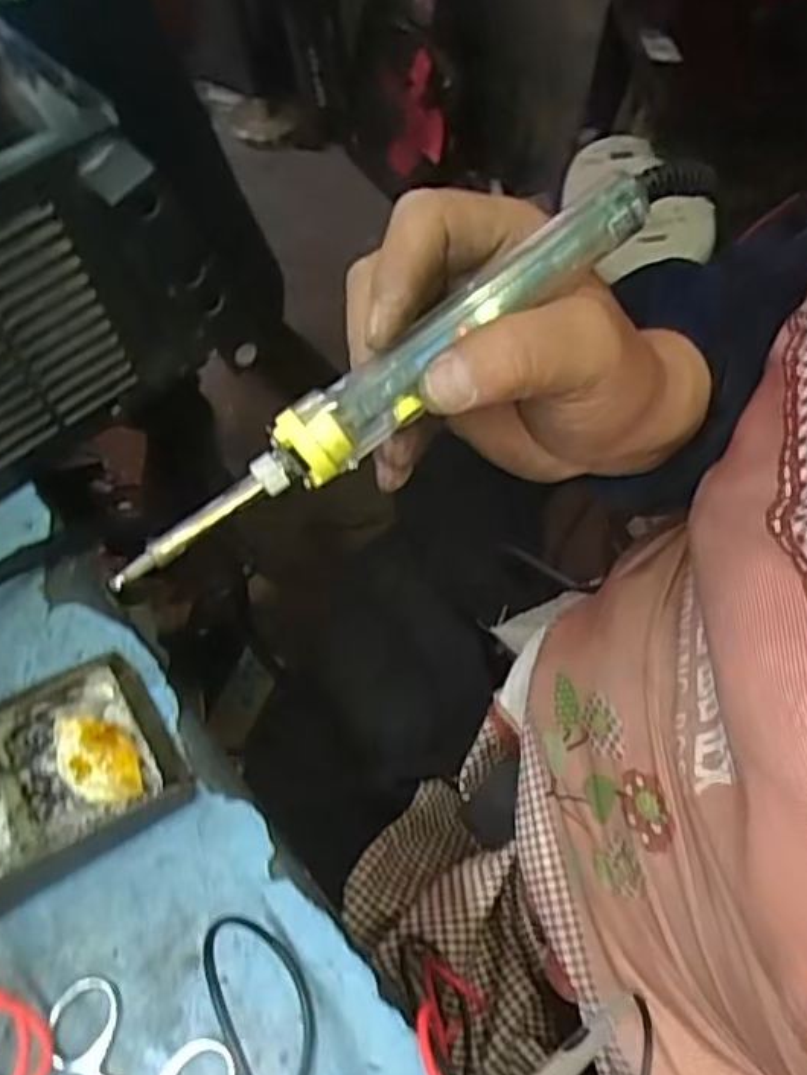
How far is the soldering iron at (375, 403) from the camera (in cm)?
28.2
